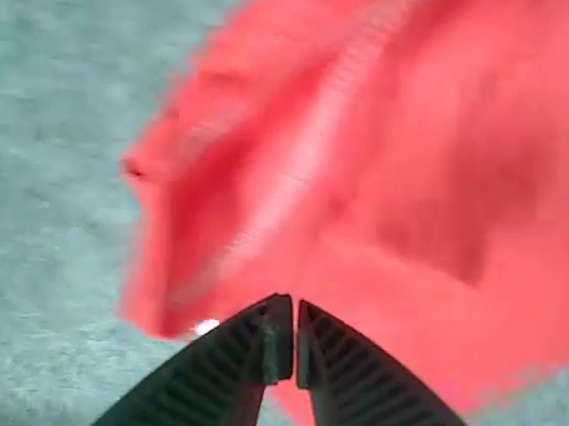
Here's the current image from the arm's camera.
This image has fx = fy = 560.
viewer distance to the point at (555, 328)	22 cm
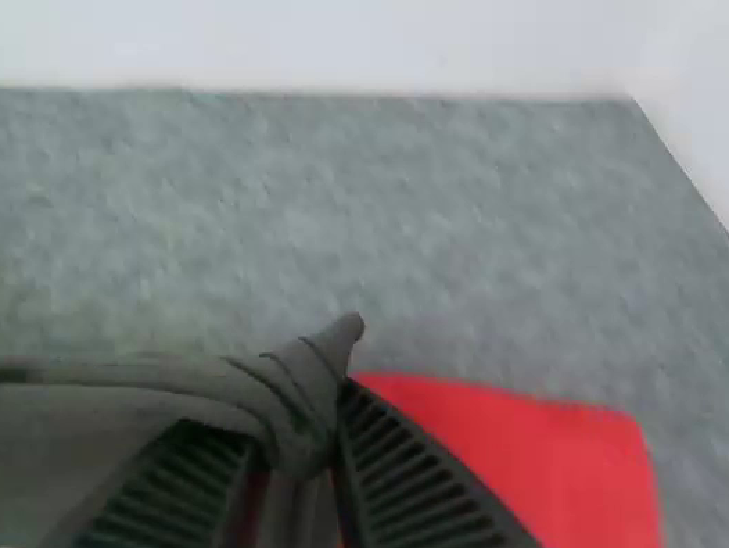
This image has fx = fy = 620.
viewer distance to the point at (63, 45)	41 cm
